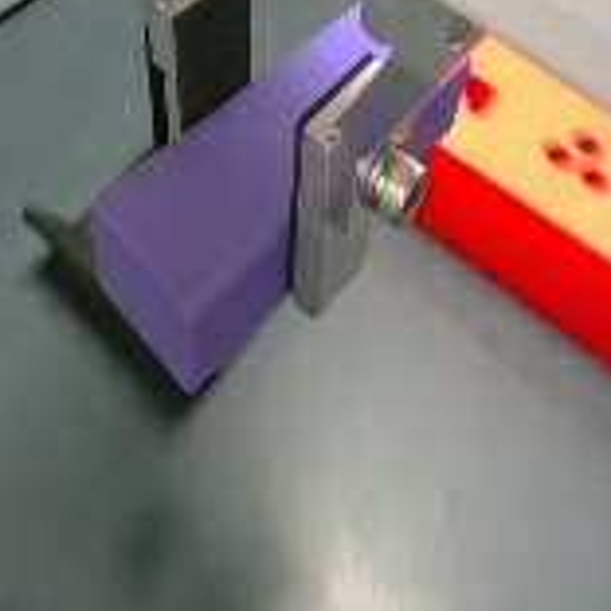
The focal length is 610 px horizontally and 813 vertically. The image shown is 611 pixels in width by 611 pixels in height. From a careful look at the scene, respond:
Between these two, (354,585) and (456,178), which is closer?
(354,585)

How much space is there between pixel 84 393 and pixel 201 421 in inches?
2.48

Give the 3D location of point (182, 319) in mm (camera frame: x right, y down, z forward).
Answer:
(-25, 2, 123)

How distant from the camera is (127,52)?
1.458ft

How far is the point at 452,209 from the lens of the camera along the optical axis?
0.366 m

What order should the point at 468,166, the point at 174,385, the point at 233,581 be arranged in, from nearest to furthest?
1. the point at 233,581
2. the point at 174,385
3. the point at 468,166

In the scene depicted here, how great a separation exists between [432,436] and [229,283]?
0.215 m

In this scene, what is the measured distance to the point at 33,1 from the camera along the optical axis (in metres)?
0.464

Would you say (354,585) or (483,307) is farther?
(483,307)

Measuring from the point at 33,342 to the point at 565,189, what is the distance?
0.293 meters

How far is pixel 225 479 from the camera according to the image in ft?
0.969

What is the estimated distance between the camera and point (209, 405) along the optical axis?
0.314 m

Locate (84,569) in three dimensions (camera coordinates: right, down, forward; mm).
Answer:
(-101, 91, 266)

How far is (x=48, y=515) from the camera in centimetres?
27.6

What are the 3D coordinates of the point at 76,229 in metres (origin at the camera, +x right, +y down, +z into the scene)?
(-0.133, -0.033, 0.344)

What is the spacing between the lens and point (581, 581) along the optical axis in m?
0.292

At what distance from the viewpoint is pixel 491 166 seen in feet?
1.134

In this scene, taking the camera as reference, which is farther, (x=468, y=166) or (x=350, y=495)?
(x=468, y=166)

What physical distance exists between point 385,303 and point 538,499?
0.361 feet

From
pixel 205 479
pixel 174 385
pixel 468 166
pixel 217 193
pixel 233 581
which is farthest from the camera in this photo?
pixel 468 166

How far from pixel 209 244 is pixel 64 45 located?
14.76 inches

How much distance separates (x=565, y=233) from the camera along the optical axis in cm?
32.9

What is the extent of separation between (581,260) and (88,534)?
267 mm
